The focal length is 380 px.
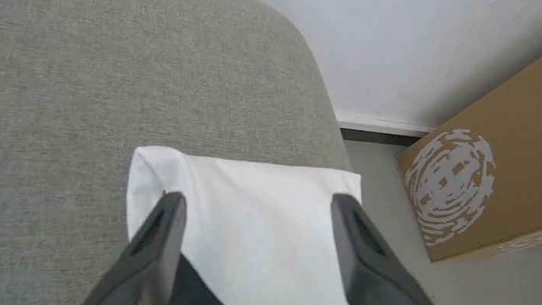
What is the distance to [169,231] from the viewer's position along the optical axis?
9.0 cm

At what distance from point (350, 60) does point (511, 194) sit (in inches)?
13.37

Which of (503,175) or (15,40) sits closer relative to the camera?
(15,40)

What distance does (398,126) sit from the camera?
80.5 centimetres

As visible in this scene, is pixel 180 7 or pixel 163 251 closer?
pixel 163 251

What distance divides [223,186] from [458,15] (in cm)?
49.0

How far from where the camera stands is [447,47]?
606 millimetres

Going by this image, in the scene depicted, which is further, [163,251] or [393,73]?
[393,73]

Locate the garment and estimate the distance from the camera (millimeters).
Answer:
(262, 249), 205 millimeters

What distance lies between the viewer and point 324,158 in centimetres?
29.7

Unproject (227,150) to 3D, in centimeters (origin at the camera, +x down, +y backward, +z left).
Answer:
(-0.1, -25.1, 3.0)

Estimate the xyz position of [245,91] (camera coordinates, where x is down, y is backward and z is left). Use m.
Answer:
(-0.047, -0.291, 0.020)

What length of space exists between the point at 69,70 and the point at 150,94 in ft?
0.16

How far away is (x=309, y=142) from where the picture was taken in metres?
0.30

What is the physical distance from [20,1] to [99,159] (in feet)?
0.42

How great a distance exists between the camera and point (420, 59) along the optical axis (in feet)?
2.05

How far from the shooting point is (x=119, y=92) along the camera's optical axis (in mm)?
236

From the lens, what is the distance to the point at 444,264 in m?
0.75
